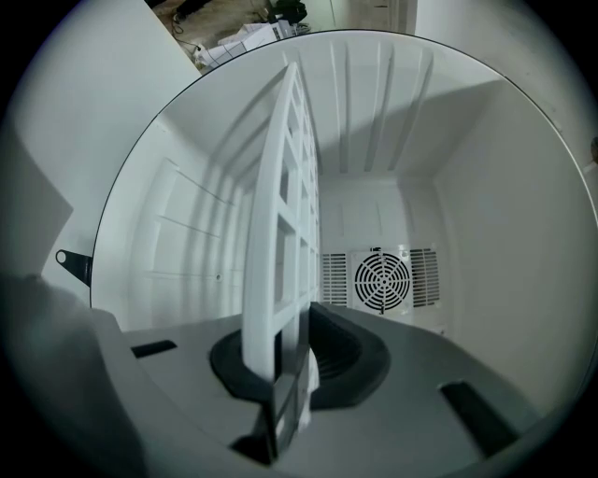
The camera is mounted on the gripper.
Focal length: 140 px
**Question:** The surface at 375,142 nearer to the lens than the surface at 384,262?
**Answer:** Yes

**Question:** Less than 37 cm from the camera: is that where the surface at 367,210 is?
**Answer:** Yes

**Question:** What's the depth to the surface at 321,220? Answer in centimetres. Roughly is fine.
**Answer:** Approx. 22 cm

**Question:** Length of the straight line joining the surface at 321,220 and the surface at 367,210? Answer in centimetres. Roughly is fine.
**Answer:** Approx. 8 cm

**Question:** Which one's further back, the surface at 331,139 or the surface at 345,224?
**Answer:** The surface at 345,224

